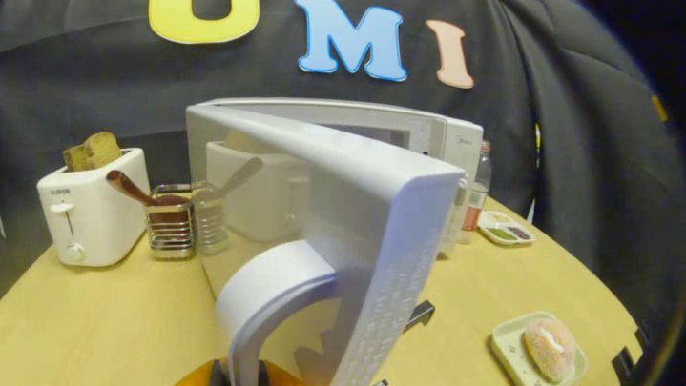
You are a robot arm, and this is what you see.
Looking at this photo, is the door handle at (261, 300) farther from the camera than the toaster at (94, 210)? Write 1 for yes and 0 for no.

0

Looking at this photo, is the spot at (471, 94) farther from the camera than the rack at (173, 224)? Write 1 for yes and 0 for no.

1

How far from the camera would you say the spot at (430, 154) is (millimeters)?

The camera is 478 mm from the spot at (430, 154).

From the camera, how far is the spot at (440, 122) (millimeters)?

It's 450 mm away.

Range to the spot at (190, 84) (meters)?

0.704 m, roughly.

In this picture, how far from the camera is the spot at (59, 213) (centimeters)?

I'd say 29.2 cm.

